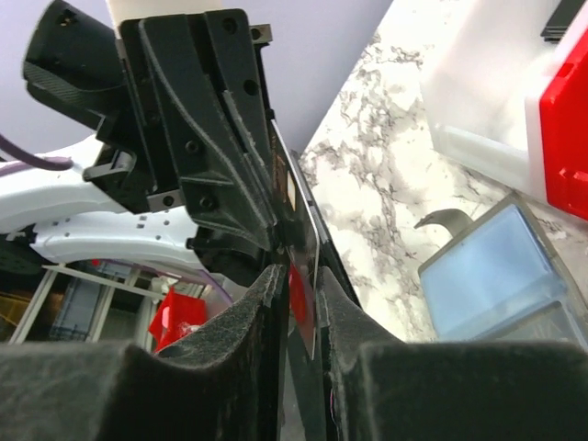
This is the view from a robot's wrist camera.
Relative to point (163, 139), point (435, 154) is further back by 16 centimetres.
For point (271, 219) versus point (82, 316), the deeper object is point (82, 316).
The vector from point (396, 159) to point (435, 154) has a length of 6 centimetres.
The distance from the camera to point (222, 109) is 19 centimetres.
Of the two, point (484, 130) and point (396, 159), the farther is point (396, 159).
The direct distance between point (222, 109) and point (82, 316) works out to 267 centimetres.
